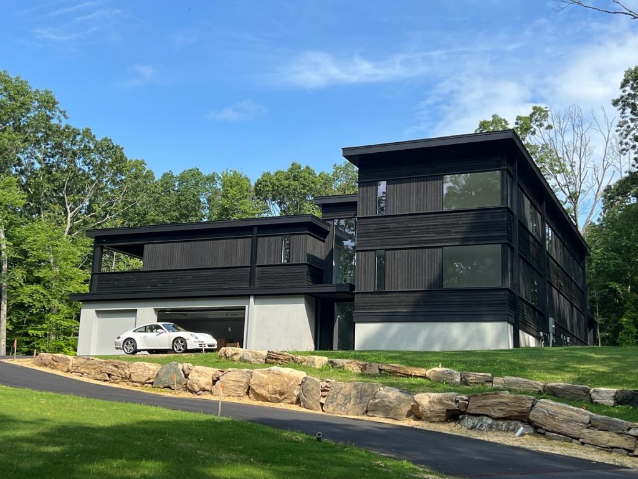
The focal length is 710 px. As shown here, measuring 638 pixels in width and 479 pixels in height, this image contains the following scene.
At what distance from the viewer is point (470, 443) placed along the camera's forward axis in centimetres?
1319

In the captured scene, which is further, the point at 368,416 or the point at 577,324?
the point at 577,324

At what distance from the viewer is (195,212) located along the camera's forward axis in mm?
61344

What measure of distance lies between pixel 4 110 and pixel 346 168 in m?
28.8

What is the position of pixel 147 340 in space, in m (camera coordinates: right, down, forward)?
(-6.66, 3.90, 27.66)

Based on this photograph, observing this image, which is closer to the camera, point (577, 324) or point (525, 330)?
point (525, 330)

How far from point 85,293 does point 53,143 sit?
23877 millimetres

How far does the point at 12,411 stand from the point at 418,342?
17088 millimetres

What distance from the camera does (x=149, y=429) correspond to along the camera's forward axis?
1103 cm

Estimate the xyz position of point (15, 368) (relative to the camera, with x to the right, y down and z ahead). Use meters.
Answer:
(-9.31, 3.97, 21.91)

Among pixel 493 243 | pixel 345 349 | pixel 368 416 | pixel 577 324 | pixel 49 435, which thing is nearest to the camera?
pixel 49 435

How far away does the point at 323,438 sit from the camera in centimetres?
1230

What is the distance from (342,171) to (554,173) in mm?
18549

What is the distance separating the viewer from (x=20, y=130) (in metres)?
51.9

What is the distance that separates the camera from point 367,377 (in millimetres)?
19438

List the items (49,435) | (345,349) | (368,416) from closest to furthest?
(49,435)
(368,416)
(345,349)

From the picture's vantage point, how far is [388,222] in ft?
91.7

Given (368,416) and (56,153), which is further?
(56,153)

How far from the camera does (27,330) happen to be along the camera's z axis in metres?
44.1

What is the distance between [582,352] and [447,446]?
37.4 ft

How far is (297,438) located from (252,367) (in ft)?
30.9

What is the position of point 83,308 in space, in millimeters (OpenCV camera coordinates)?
(-11204, 3280, 33969)

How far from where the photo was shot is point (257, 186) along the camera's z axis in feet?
206
